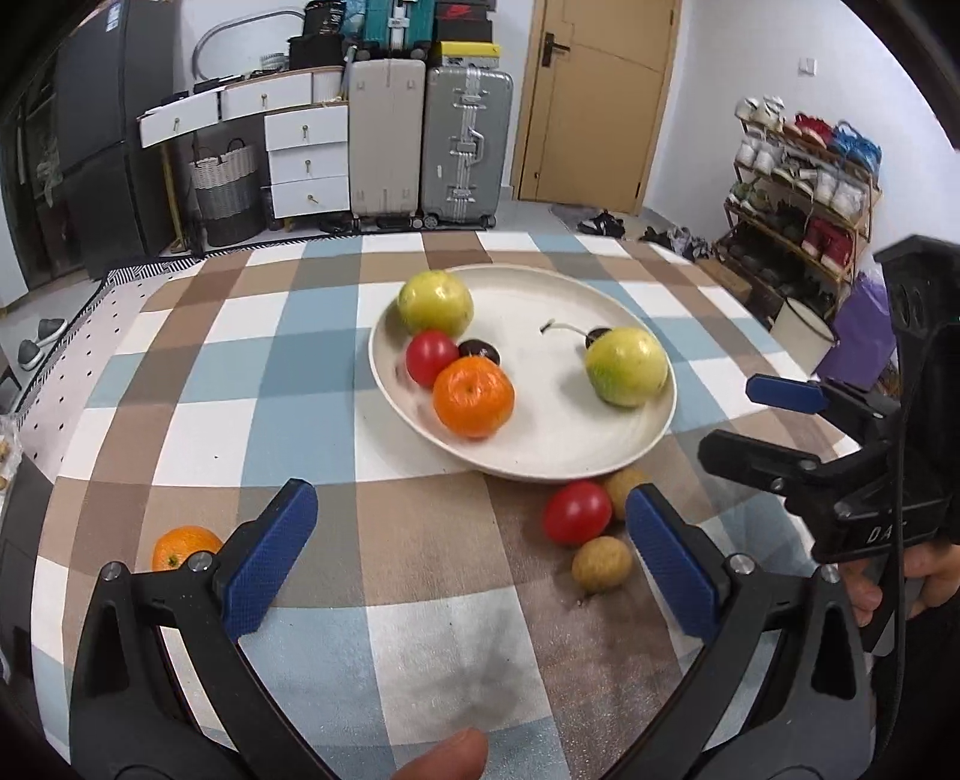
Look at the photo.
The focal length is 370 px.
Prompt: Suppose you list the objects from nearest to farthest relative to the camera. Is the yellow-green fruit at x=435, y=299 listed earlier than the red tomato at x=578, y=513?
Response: No

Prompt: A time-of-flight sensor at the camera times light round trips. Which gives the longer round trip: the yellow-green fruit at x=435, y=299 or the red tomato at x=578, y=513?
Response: The yellow-green fruit

